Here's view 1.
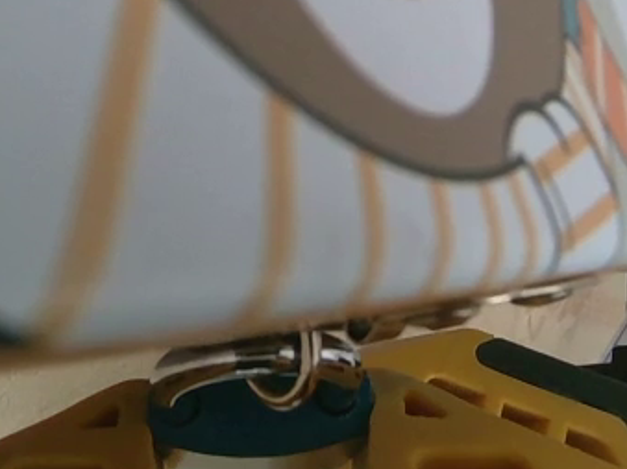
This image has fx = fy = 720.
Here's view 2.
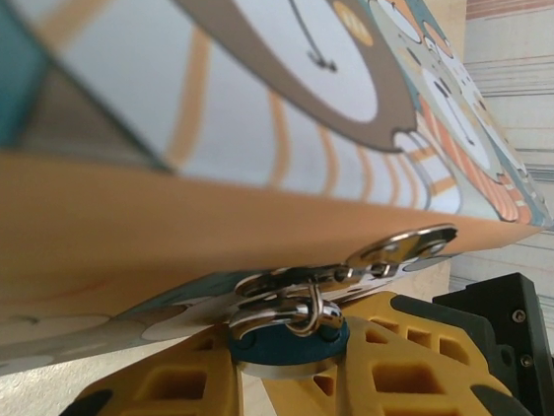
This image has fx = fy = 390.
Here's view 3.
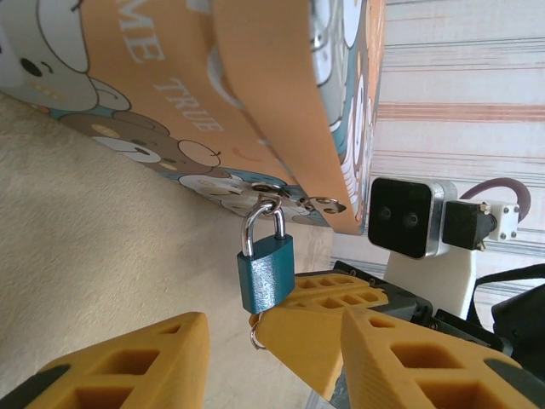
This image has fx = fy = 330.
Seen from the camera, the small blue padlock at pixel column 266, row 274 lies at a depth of 12.4 centimetres.
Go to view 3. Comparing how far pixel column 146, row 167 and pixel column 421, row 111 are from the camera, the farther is pixel column 421, row 111.
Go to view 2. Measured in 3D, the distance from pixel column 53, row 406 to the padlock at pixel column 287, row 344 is 12.0 centimetres.
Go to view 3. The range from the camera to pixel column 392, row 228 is 18.9 centimetres.
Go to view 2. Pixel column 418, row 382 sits 6.7 centimetres from the camera.
